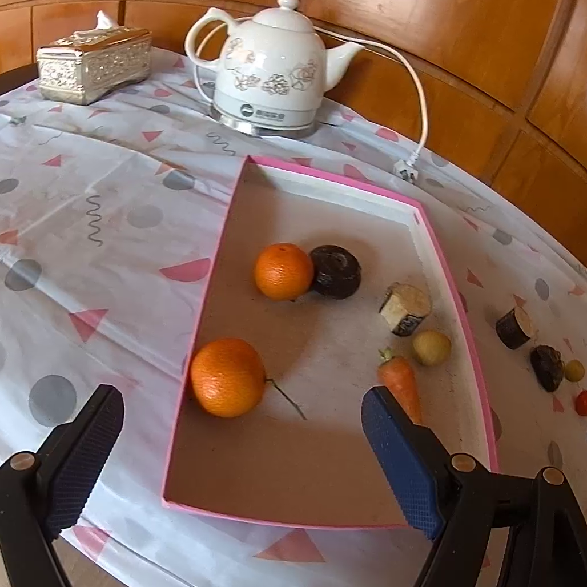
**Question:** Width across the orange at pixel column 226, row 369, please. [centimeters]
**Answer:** About 3.5 centimeters

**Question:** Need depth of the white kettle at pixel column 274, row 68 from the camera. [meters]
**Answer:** About 0.355 meters

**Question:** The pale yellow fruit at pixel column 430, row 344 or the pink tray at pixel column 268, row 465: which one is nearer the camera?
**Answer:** The pink tray

